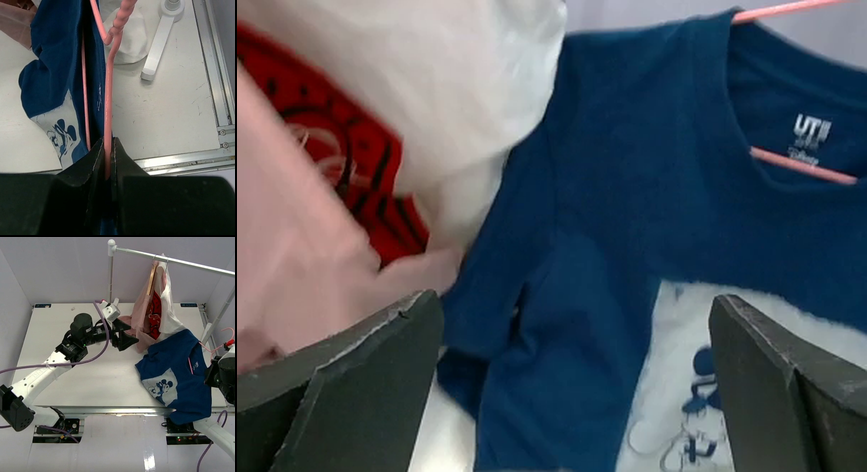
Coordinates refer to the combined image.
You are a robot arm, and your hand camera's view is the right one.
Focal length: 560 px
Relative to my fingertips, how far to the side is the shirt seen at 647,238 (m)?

My estimate is 0.042 m right.

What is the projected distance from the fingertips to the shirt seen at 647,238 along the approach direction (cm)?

About 17.0 cm, forward only.

